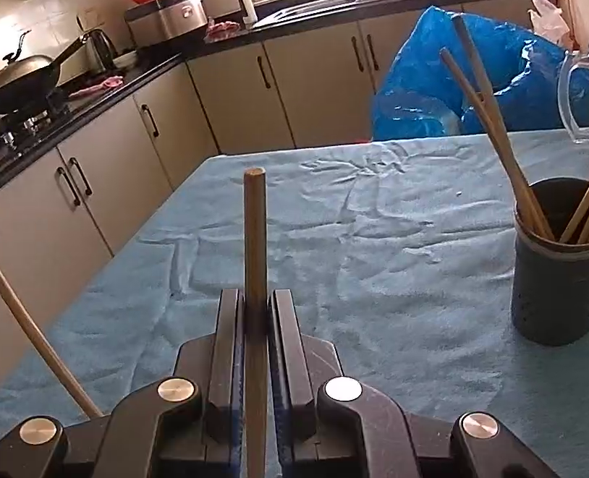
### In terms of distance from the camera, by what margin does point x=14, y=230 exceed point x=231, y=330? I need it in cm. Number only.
88.6

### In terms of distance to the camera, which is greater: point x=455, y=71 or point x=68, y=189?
point x=68, y=189

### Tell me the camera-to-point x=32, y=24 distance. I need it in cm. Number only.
149.9

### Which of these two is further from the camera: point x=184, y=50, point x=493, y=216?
point x=184, y=50

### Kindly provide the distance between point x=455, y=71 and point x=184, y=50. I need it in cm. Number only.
161.6

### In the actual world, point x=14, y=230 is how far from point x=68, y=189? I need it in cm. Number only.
22.4

